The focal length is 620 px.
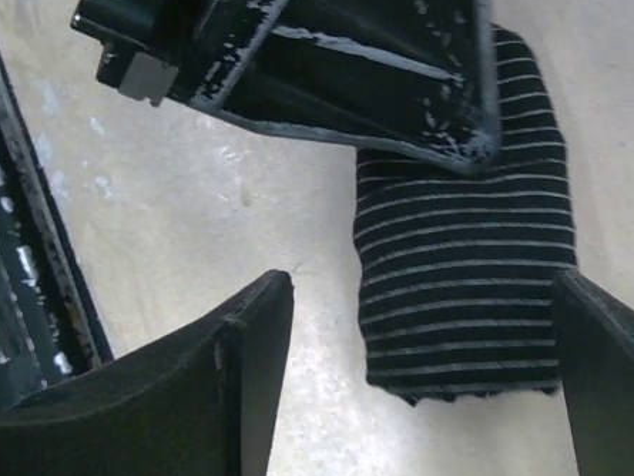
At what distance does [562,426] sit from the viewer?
7.57 inches

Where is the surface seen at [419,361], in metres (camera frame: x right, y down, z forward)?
(0.027, 0.032, 0.159)

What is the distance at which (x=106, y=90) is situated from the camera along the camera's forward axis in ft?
0.740

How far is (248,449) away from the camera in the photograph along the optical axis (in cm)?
11.7

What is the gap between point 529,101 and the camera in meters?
0.165

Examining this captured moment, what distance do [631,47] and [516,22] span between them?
1.50 inches

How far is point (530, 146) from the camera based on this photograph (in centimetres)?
16.2

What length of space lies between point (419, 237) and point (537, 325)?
38 millimetres

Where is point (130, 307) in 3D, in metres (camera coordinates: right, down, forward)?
(-0.062, 0.023, 0.226)

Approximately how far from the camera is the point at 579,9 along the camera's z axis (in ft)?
0.611

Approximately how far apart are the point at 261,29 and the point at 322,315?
0.396ft

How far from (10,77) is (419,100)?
0.160 meters

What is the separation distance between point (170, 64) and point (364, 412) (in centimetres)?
13.9

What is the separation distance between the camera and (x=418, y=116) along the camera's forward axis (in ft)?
0.470

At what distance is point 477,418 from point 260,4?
0.150 meters

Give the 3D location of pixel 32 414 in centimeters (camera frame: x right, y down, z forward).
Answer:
(-3.0, 1.9, 7.2)

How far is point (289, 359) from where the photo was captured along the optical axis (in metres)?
0.213

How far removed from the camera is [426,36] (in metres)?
0.127

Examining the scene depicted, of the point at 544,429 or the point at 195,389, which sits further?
the point at 544,429

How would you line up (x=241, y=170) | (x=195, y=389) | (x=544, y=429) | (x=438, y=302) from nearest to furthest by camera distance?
(x=195, y=389)
(x=438, y=302)
(x=544, y=429)
(x=241, y=170)

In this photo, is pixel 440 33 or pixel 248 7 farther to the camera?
pixel 440 33

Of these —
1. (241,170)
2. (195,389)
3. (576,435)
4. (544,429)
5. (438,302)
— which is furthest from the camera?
(241,170)
